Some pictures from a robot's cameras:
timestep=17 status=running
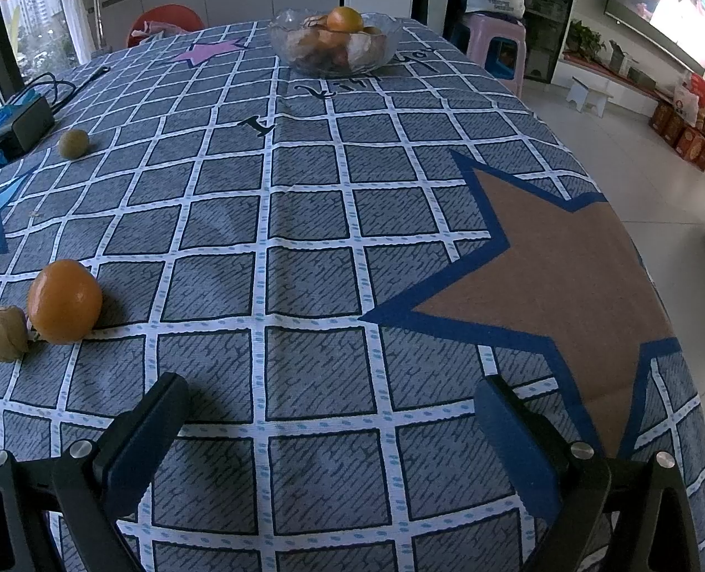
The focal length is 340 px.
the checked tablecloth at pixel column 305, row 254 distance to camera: 14.4 centimetres
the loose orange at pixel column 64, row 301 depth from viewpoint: 9.7 centimetres
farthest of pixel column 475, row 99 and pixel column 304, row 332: Pixel column 475, row 99
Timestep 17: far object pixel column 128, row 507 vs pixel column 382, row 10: Pixel column 382, row 10
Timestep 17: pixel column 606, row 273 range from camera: 14.2 centimetres
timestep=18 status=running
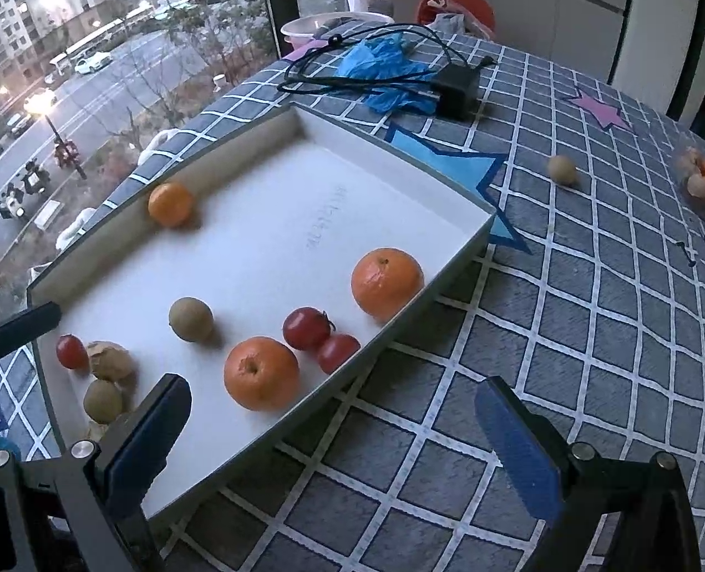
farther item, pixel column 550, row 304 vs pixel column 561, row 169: Pixel column 561, row 169
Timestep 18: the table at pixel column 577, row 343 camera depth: 18.0 centimetres
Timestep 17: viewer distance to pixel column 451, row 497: 9.3 centimetres
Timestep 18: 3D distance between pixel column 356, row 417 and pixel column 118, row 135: 123.1 centimetres
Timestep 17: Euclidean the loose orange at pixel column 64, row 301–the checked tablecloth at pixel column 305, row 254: 10.3 centimetres
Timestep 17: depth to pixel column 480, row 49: 118.7 centimetres
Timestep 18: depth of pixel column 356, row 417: 16.8 centimetres
